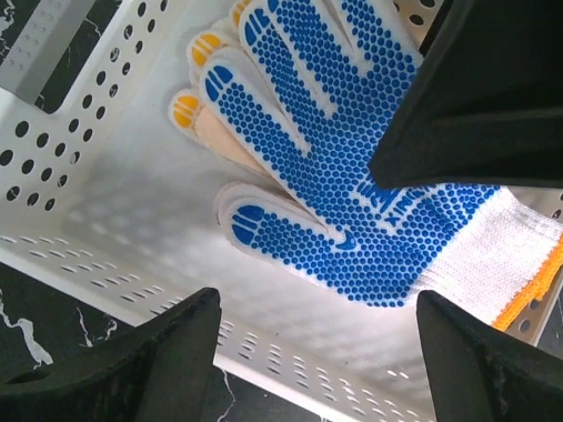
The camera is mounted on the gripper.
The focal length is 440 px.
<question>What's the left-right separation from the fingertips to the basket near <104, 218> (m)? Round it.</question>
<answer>0.13 m left.</answer>
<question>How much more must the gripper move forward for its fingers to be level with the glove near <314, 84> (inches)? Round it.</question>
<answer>Something like 5 in.</answer>
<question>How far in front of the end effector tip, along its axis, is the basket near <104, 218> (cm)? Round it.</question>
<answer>Something like 10 cm.</answer>
